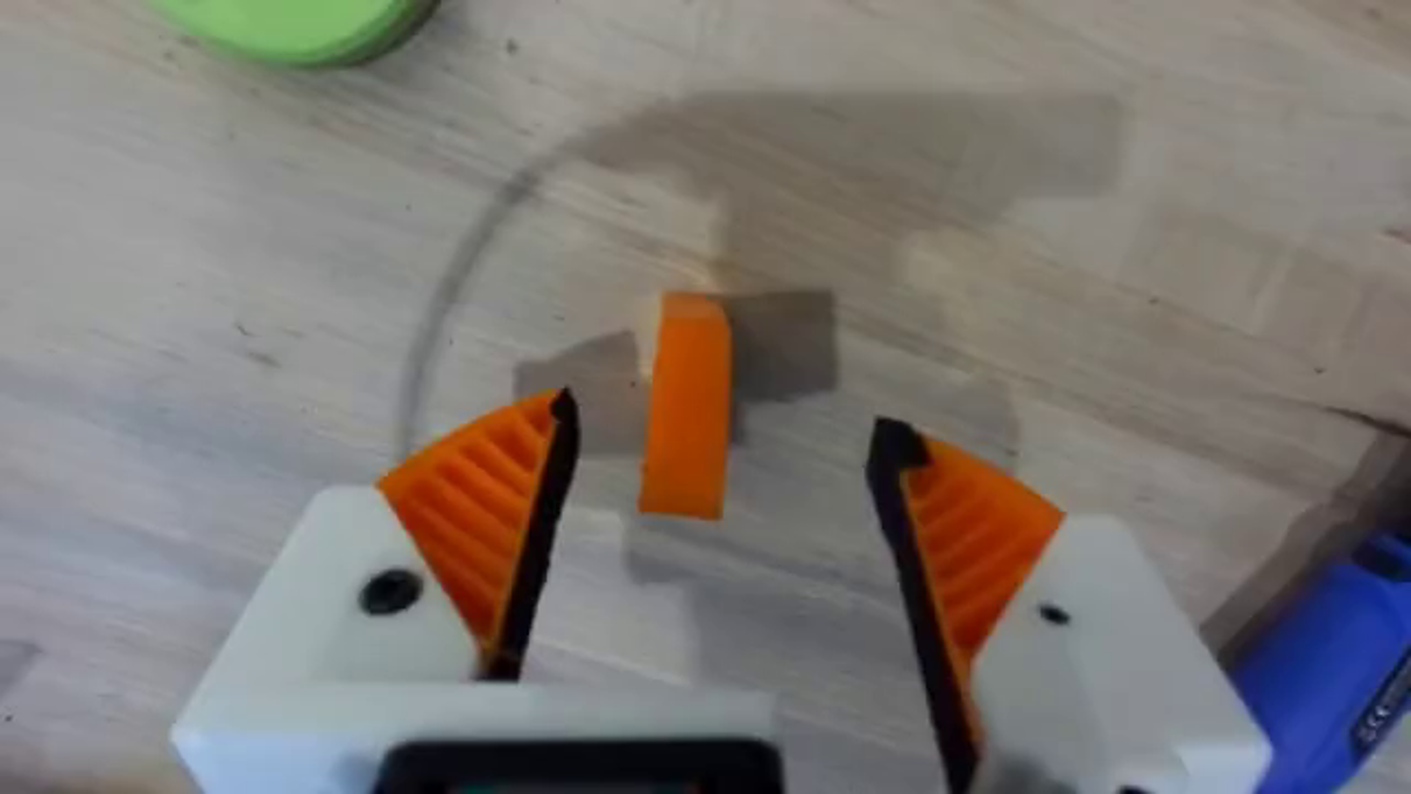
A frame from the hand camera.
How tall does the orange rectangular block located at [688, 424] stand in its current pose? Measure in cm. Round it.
9
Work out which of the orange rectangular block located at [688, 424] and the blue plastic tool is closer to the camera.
orange rectangular block
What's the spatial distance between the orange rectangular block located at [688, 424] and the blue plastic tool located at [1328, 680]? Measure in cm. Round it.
24
